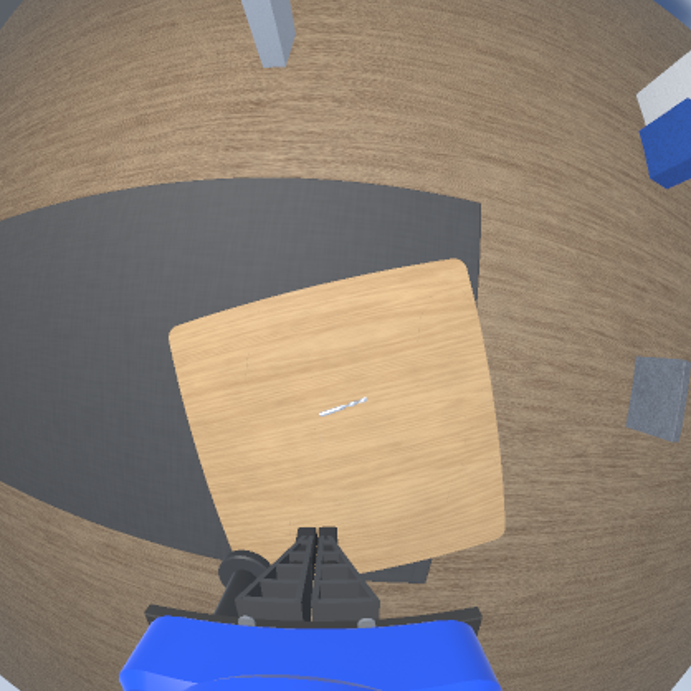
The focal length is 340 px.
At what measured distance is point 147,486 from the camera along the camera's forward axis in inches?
17.49

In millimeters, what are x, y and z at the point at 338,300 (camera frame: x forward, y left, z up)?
(444, 9, 59)

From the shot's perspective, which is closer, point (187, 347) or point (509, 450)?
point (187, 347)

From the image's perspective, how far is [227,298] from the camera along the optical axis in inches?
17.60

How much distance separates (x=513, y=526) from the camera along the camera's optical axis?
1172 mm

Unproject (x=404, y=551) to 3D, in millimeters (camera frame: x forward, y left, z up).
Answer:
(439, -90, -302)

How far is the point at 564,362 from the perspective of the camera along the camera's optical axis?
118.0 cm

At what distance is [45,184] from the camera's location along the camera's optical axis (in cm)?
120.6

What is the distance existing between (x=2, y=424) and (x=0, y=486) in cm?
168.1

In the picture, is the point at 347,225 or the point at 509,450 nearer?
the point at 347,225

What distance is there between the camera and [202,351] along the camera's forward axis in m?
0.44

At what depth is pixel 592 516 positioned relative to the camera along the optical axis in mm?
1170

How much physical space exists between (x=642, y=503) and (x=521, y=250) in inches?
56.20

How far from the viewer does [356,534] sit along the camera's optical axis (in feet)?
1.44

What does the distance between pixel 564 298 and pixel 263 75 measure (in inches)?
62.99

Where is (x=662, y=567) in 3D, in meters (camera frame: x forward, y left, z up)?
(1.158, -2.033, -1.286)

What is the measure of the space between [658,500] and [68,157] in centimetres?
360.8

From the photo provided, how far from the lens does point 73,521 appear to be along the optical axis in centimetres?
118.2

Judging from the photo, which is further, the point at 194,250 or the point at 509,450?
the point at 509,450

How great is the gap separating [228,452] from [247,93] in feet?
4.94

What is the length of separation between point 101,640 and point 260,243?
2.52m
